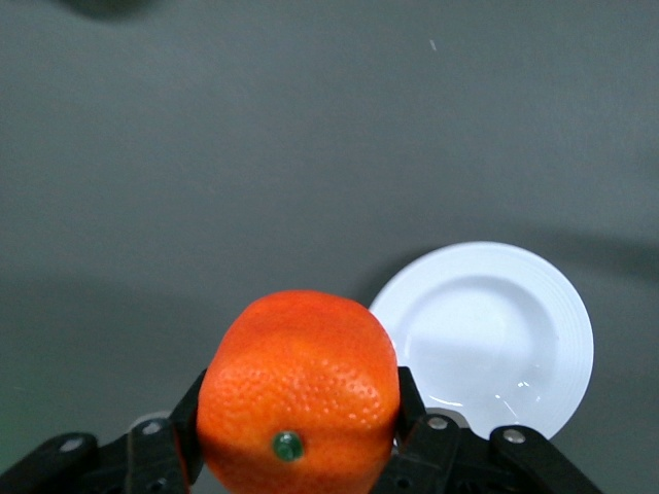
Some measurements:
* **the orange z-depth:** 0.11 metres.
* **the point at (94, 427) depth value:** 0.41 metres.
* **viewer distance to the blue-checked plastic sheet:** Not in view.
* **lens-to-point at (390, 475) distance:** 0.08 metres.
